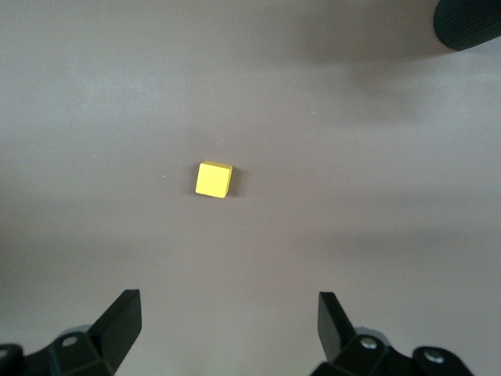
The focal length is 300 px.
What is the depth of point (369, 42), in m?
0.48
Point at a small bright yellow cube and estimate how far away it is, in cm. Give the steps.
Pixel: (214, 175)
Endpoints: (210, 195), (217, 162)
Size in the image = √((217 − 210)² + (195 − 162)²) = 34 px
True size ≈ 5.3 cm
Distance = focal length × true size / size in the image = 300 × 5.3 / 34 = 46.8 cm
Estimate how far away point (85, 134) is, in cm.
53.0
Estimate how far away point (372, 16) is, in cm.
47.8
